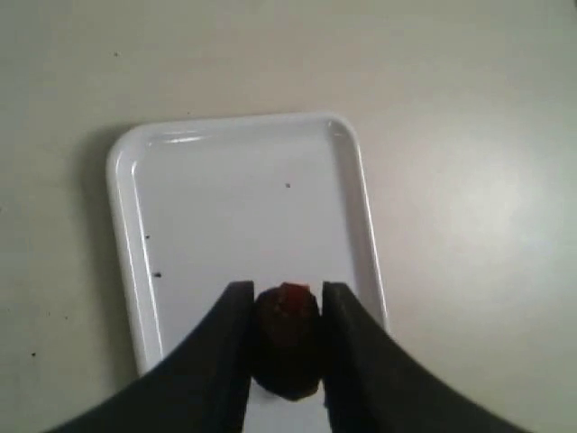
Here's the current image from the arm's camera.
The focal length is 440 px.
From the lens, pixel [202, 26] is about thirty-one centimetres away.
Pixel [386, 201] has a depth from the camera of thirty-eight centimetres.
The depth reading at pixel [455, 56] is forty-four centimetres.
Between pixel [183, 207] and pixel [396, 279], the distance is twenty centimetres.
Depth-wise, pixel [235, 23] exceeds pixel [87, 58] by five centimetres.
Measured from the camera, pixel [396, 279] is thirty-eight centimetres away.
